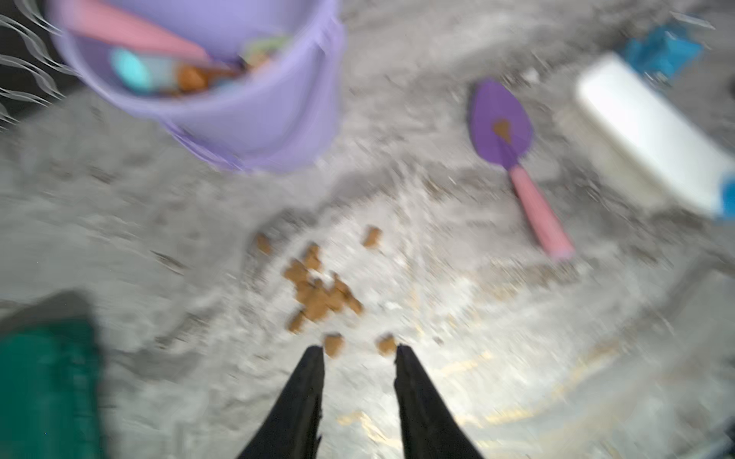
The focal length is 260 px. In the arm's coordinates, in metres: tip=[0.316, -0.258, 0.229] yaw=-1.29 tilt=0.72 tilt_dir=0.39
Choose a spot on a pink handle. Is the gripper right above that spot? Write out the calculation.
Pink handle: pixel (557, 246)
Going straight down, the gripper lands at: (380, 309)
Gap right in the image ≈ 0.186 m
Gap up in the image ≈ 0.061 m
Image right, in the arm's axes = (cos(yaw), sin(yaw)) = (cos(-1.29), sin(-1.29)) = (0.277, -0.961)
Image up, in the arm's axes = (-sin(yaw), cos(yaw)) = (0.961, 0.277)
Move = gap right × image right + gap up × image up = 0.186 × (0.277, -0.961) + 0.061 × (0.961, 0.277) = (0.110, -0.162) m
Target = tip + move = (0.316, -0.258) + (0.110, -0.162) = (0.426, -0.420) m
Length of the move = √(0.110² + (-0.162)²) = 0.196 m
Lined up (within 0.02 m)? 0.196 ≥ 0.02, so no
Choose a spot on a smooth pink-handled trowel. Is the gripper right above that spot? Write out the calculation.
Smooth pink-handled trowel: pixel (501, 129)
Going straight down, the gripper lands at: (380, 309)
Gap right in the image ≈ 0.160 m
Gap up in the image ≈ 0.205 m
Image right, in the arm's axes = (cos(yaw), sin(yaw)) = (cos(-1.29), sin(-1.29)) = (0.277, -0.961)
Image up, in the arm's axes = (-sin(yaw), cos(yaw)) = (0.961, 0.277)
Move = gap right × image right + gap up × image up = 0.160 × (0.277, -0.961) + 0.205 × (0.961, 0.277) = (0.241, -0.097) m
Target = tip + move = (0.316, -0.258) + (0.241, -0.097) = (0.557, -0.355) m
Length of the move = √(0.241² + (-0.097)²) = 0.260 m
Lined up (within 0.02 m)? 0.260 ≥ 0.02, so no
